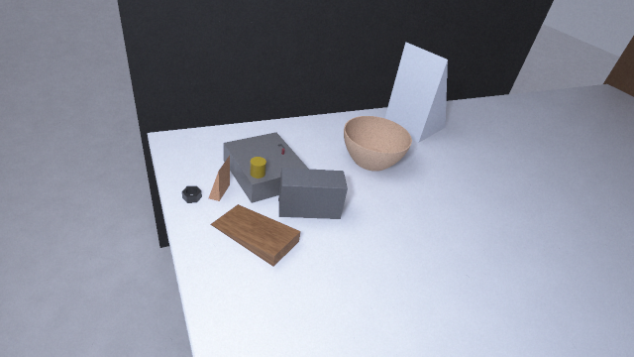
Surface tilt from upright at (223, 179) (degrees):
0 deg
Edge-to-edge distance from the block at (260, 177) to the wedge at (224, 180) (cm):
1.4 cm
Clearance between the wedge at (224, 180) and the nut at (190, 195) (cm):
1.0 cm
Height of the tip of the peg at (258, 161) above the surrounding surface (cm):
2.4 cm
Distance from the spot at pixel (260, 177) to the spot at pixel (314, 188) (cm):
9.5 cm
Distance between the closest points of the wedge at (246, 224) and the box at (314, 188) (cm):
2.0 cm
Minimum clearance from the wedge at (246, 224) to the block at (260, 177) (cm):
1.6 cm
